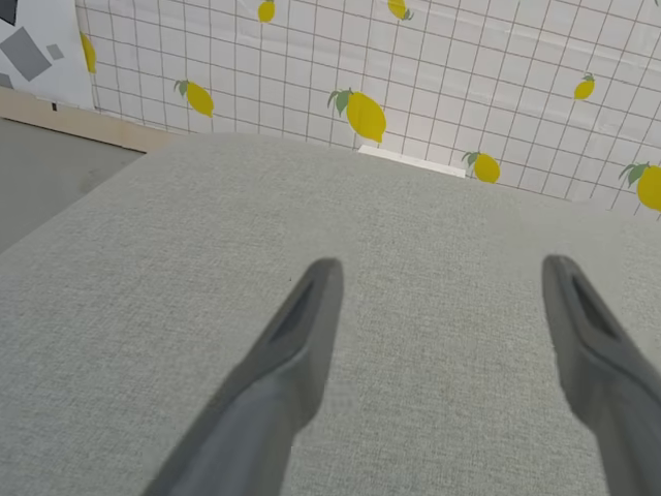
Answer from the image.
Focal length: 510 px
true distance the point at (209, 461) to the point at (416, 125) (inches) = 36.8
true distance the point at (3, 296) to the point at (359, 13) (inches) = 29.1
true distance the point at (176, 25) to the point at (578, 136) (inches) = 30.3
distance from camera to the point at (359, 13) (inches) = 34.0
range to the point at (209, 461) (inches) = 2.6
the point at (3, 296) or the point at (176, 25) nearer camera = point at (3, 296)
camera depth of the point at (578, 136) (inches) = 34.2
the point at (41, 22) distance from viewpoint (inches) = 40.6
